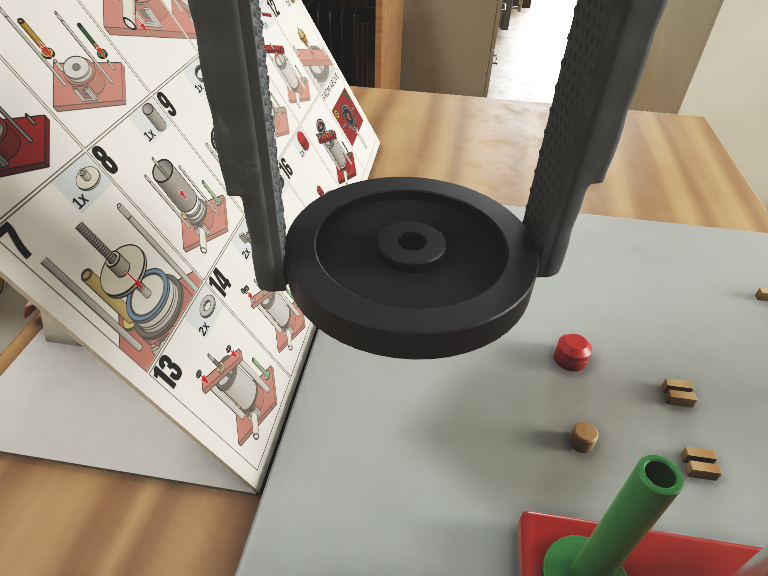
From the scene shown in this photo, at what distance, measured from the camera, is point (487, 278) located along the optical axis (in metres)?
0.207

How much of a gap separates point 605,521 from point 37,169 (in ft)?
0.901

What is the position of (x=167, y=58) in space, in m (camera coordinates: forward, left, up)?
(0.327, 0.131, 0.139)

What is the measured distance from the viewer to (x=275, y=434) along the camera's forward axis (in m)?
0.323

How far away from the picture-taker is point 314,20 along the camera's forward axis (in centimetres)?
183.4

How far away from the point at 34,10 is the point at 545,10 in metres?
4.378

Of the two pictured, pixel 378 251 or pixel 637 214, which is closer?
pixel 378 251

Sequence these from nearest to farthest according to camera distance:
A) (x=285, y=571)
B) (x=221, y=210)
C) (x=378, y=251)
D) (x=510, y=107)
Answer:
(x=378, y=251), (x=285, y=571), (x=221, y=210), (x=510, y=107)

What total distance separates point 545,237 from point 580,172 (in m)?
0.029

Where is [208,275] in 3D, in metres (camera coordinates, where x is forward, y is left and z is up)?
(0.309, 0.100, 0.007)

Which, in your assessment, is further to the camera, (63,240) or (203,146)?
(203,146)

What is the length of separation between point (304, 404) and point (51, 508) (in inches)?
5.75

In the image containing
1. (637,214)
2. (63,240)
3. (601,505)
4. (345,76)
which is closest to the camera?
(63,240)

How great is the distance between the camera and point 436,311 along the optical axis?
0.186 metres

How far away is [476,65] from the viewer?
7.658 ft

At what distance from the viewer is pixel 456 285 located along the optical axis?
0.669 feet

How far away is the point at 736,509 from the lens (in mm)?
292

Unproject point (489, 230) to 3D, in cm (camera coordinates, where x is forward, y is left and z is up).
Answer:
(23.1, -4.5, 2.5)

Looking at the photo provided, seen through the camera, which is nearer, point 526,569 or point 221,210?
point 526,569

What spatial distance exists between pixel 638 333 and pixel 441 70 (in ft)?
7.270

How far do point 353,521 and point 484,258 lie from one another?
0.158 m

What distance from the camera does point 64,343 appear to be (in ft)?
1.235

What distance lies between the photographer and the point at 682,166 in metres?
0.596
